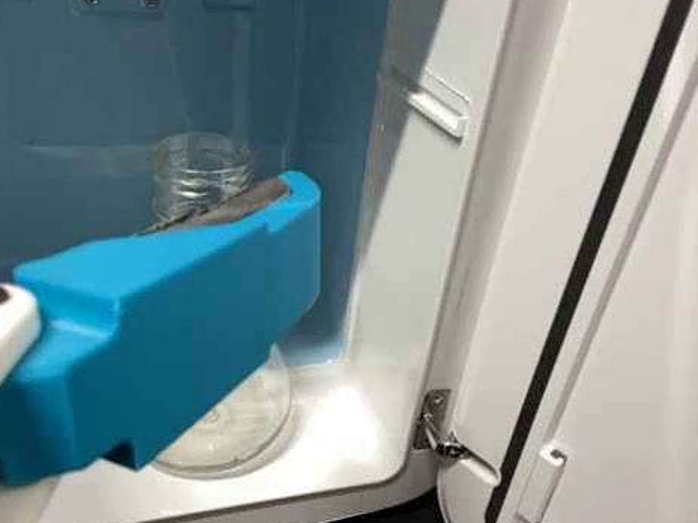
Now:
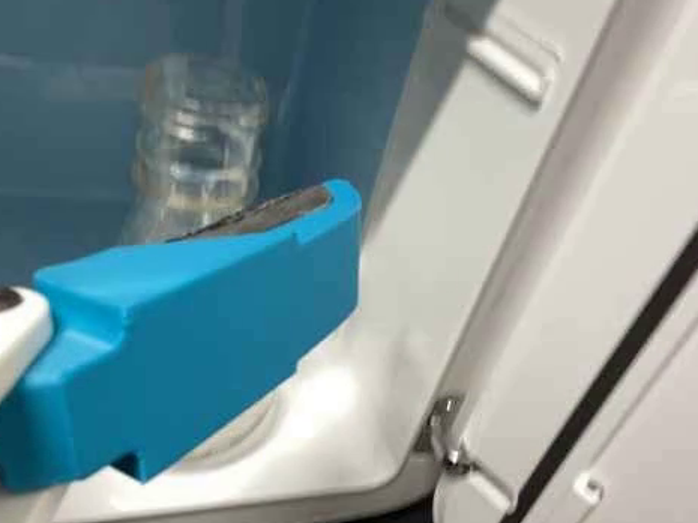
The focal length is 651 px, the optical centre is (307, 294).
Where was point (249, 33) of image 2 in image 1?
[248, 106]
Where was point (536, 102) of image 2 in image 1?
[459, 138]
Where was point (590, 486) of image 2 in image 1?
[555, 453]
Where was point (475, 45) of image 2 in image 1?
[414, 98]
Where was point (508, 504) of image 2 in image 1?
[494, 478]
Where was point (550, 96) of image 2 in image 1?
[467, 132]
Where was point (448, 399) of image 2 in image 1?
[434, 396]
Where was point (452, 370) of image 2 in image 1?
[432, 367]
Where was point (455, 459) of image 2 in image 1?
[447, 443]
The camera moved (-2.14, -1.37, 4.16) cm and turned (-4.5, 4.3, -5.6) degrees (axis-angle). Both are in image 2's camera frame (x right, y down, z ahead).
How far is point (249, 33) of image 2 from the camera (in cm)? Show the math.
Same point in image 1: (248, 106)
Lens distortion: small
Corrected for the turn = (248, 106) rotated by (4.5, -4.3, 5.6) degrees = (218, 40)
Parallax in x = 218 − 249 = -31 px
Pixels from centre = 218 − 307 = -89 px
Depth = (focal length × move right − pixels from centre × move ahead) / parallax = (651 × (-2.14) − (-89) × 4.16) / (-31) = (-1393.14 − (-370.24)) / (-31) = -1022.9 / (-31) = 33.0 cm
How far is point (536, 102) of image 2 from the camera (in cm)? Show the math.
Same point in image 1: (459, 138)
Lens distortion: small
Corrected for the turn = (459, 138) rotated by (4.5, -4.3, 5.6) degrees = (428, 99)
Parallax in x = 428 − 536 = -108 px
Pixels from centre = 428 − 307 = 121 px
Depth = (focal length × move right − pixels from centre × move ahead) / parallax = (651 × (-2.14) − 121 × 4.16) / (-108) = (-1393.14 − 503.36) / (-108) = -1896.5 / (-108) = 17.6 cm
